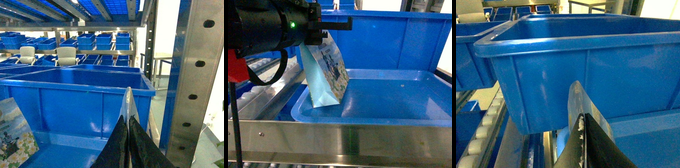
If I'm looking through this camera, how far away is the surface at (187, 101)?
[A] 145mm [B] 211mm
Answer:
[B] 211mm
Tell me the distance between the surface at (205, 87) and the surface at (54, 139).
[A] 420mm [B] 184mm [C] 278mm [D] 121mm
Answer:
[A] 420mm
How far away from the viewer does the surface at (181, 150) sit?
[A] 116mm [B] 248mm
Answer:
[B] 248mm
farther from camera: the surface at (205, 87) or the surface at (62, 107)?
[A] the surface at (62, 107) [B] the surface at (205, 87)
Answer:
[A] the surface at (62, 107)
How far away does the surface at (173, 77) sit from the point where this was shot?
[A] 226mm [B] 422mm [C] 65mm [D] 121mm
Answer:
[A] 226mm
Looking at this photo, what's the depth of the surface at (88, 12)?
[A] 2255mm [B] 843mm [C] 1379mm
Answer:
[B] 843mm
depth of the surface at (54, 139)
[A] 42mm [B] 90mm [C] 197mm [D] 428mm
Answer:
[D] 428mm
